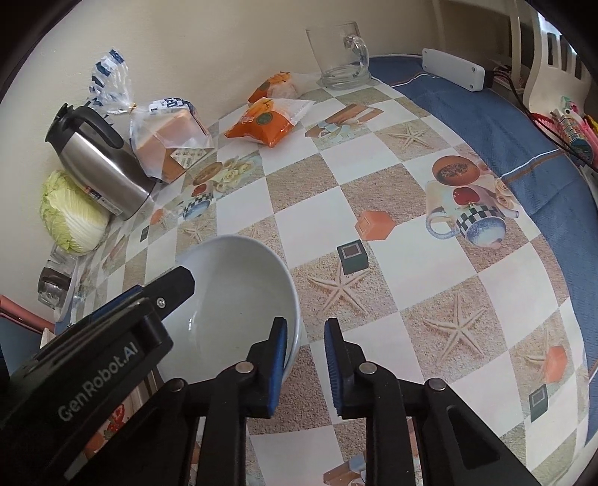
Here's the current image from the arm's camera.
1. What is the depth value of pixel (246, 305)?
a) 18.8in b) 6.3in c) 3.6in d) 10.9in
b
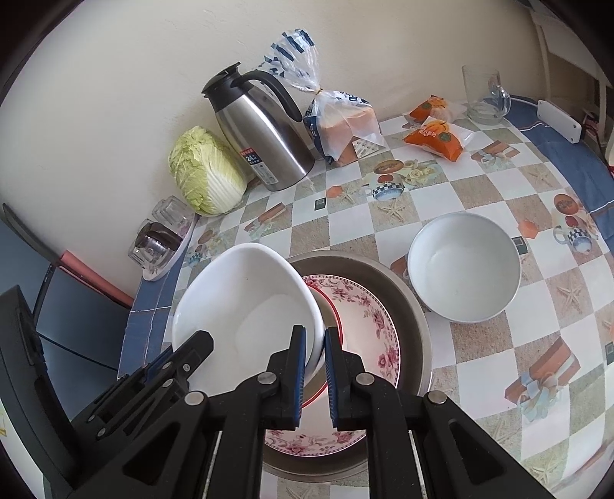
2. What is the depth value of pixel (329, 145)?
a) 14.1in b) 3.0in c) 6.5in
a
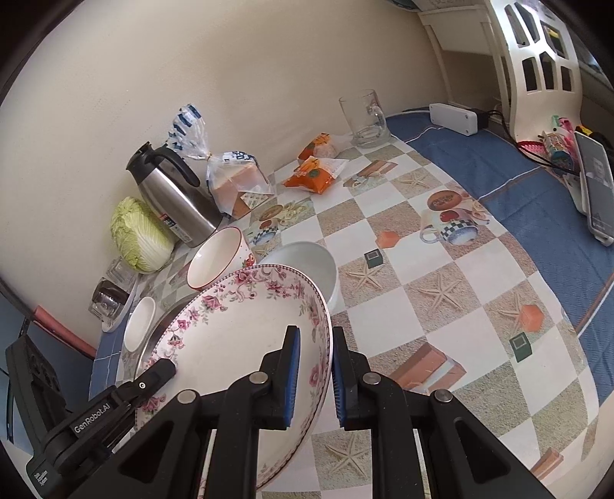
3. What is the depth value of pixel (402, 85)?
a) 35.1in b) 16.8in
b
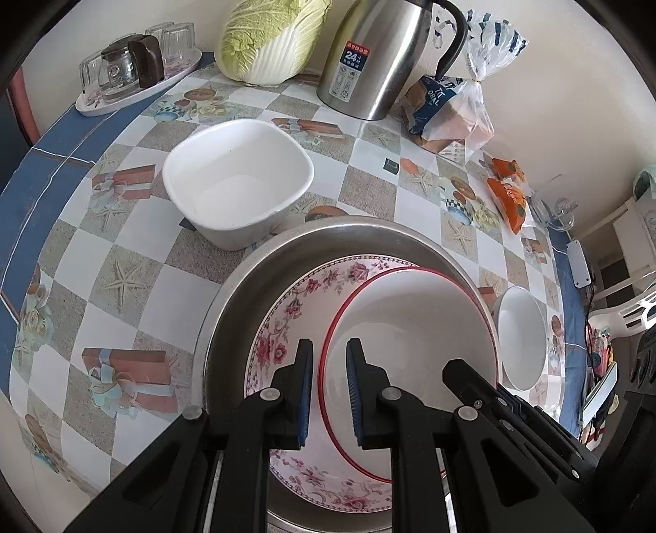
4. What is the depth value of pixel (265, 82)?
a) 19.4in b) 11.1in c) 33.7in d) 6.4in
b
